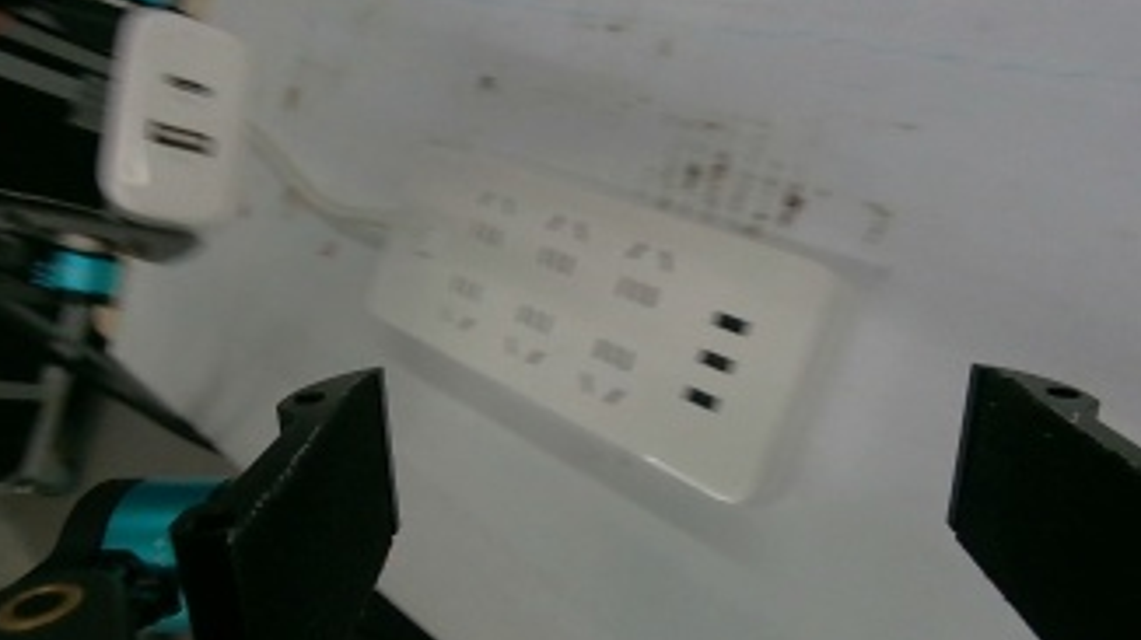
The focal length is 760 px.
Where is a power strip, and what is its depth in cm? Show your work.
Location: (638, 316)
Edges: (557, 409), (636, 208)
Apparent size = √((636 − 557)² + (409 − 208)²) = 216 px
Physical size ≈ 8.4 cm
Depth = focal length × physical size / apparent size = 760 × 8.4 / 216 = 29.6 cm
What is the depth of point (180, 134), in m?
0.191
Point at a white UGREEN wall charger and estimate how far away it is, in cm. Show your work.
Location: (176, 106)
Edges: (163, 220), (188, 19)
Apparent size = √((188 − 163)² + (220 − 19)²) = 203 px
Physical size ≈ 5.3 cm
Depth = focal length × physical size / apparent size = 760 × 5.3 / 203 = 19.8 cm
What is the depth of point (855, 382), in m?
0.266
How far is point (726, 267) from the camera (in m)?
0.267
